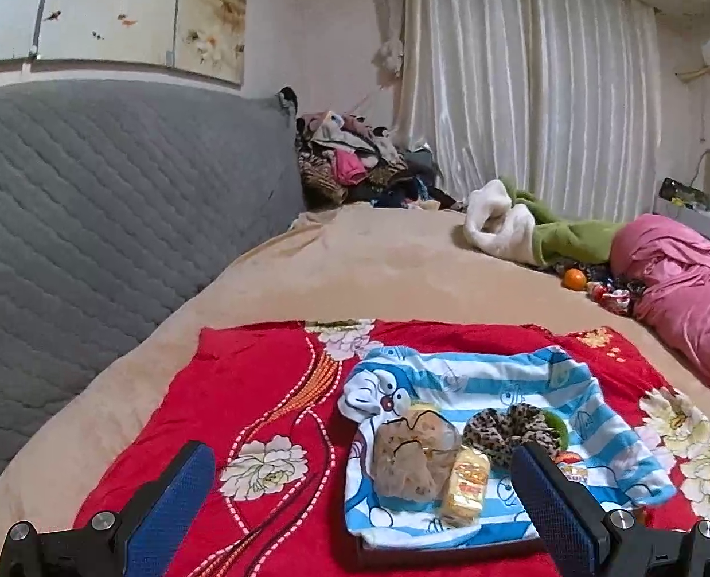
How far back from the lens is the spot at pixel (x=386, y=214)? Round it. The spot at pixel (x=386, y=214) sits about 1.5 m away.
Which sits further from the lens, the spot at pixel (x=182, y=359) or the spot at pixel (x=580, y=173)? The more distant is the spot at pixel (x=580, y=173).
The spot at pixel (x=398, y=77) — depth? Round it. I'd say 2.3 m.
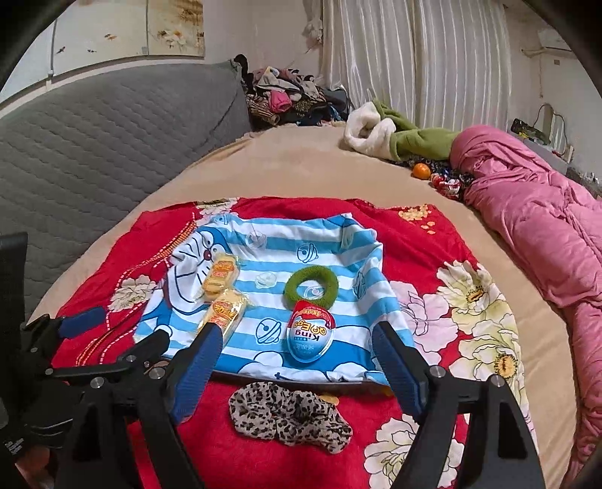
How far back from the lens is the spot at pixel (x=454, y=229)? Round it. The spot at pixel (x=454, y=229) sits about 0.4 m away.
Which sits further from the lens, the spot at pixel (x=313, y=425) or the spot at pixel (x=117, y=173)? The more distant is the spot at pixel (x=117, y=173).
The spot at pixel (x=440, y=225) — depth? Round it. I'd say 0.4 m.
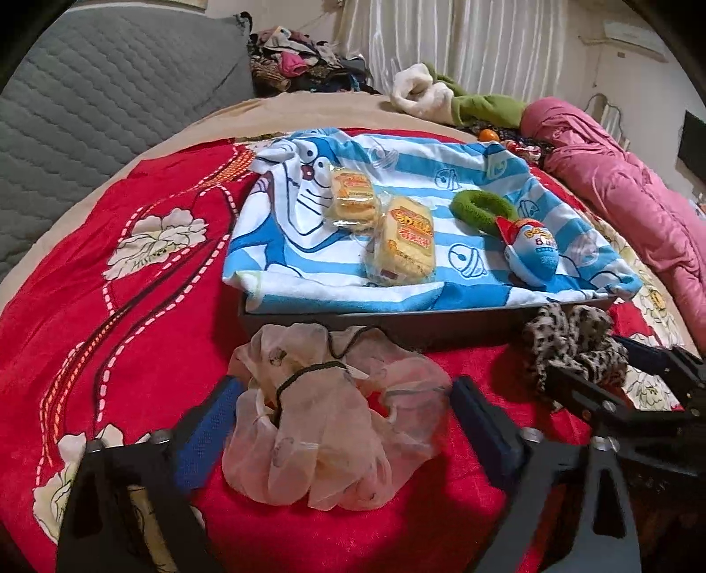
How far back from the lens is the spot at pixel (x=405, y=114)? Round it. The spot at pixel (x=405, y=114) sits about 0.8 m away.
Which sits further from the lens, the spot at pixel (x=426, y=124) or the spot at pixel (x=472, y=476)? The more distant is the spot at pixel (x=426, y=124).
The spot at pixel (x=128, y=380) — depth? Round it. I'd say 0.1 m.
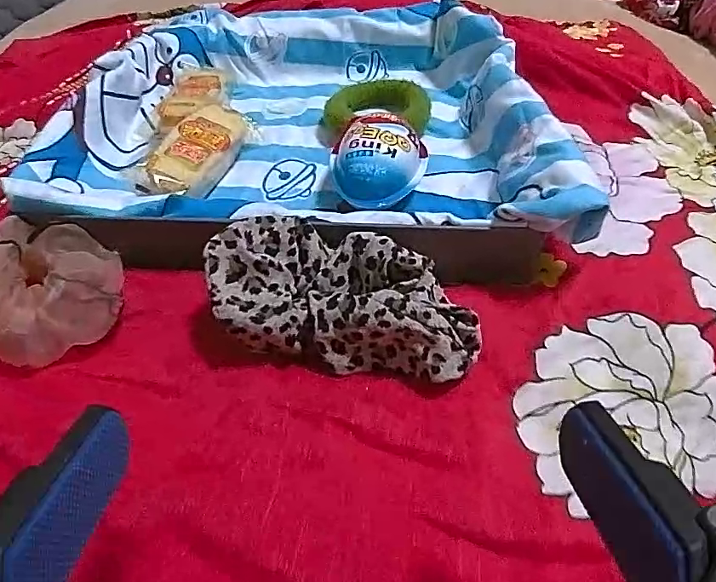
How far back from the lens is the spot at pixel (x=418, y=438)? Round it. The spot at pixel (x=418, y=438) sits about 0.2 m away.
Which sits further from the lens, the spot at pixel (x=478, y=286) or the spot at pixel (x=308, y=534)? The more distant is the spot at pixel (x=478, y=286).
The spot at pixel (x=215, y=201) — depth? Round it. I'd say 0.3 m.
